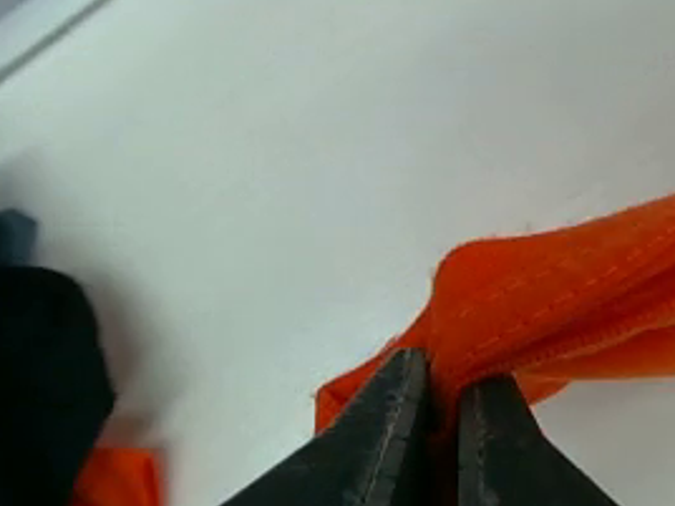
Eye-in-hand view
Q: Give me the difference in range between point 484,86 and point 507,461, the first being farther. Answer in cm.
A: 32.9 cm
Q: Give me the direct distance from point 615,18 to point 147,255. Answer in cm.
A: 23.1 cm
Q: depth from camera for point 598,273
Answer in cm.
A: 13.8 cm
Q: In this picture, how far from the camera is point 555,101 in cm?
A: 41.9 cm
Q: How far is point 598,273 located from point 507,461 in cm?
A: 4.9 cm
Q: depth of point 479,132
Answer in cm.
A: 42.6 cm
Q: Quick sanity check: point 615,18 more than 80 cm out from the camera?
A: no
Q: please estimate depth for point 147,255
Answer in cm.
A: 45.4 cm
